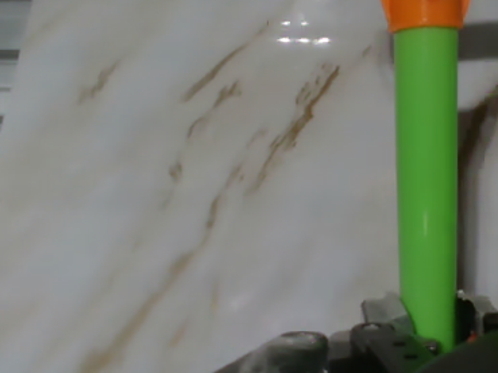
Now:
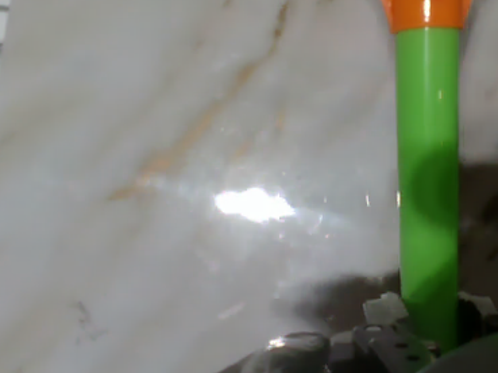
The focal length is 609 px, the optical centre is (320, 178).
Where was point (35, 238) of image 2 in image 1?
out of view
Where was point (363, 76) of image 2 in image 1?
[266, 229]
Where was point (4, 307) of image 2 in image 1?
out of view
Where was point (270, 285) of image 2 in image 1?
out of view
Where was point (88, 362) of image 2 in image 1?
out of view
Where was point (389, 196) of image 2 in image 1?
hidden
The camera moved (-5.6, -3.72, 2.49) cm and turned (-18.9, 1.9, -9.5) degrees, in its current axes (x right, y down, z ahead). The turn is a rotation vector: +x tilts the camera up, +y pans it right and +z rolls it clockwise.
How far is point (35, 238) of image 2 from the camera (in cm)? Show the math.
Match in image 1: out of view, so can't triangulate
Depth by eye ≈ 29.4 cm
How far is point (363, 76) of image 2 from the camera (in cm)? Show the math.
Match in image 1: (266, 229)
Lens distortion: small
Corrected for the turn = (266, 229) rotated by (18.9, -1.9, 9.5) degrees = (253, 14)
Shift in x = 253 - 363 = -110 px
Pixels from centre = 253 - 320 = -67 px
Depth = (focal length · move right - pixels from centre · move ahead) / shift = (609 · (-5.6) - (-67) · 2.49) / (-110) = (-3410.4 - (-166.83)) / (-110) = -3243.57 / (-110) = 29.5 cm
